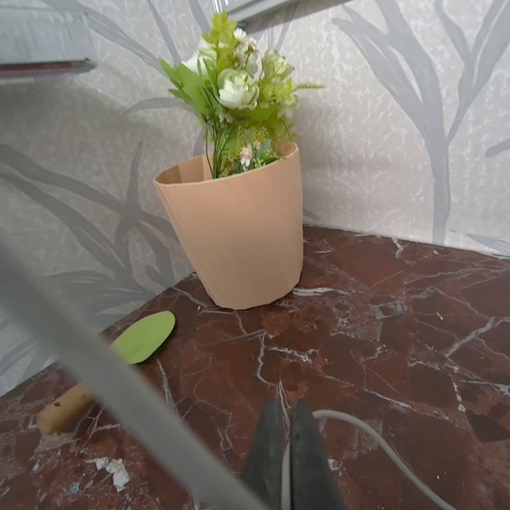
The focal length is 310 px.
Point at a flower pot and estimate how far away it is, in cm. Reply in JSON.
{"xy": [236, 218], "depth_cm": 36.2}
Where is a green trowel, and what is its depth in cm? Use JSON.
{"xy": [143, 337], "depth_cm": 41.8}
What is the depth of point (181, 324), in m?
0.437
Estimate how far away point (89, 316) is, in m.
0.518
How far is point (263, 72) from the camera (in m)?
0.426
